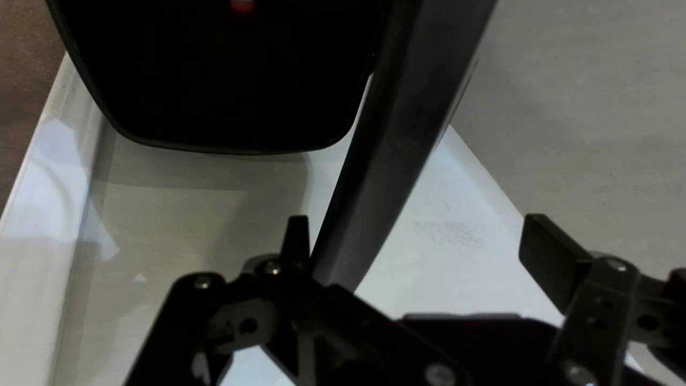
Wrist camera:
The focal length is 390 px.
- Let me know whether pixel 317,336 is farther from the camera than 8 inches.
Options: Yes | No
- No
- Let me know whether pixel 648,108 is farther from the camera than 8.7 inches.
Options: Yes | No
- Yes
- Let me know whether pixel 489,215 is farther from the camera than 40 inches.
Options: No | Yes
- No
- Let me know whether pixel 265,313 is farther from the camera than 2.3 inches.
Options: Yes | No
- Yes
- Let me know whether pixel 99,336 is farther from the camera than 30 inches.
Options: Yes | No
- No
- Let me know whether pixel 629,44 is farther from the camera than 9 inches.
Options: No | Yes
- Yes
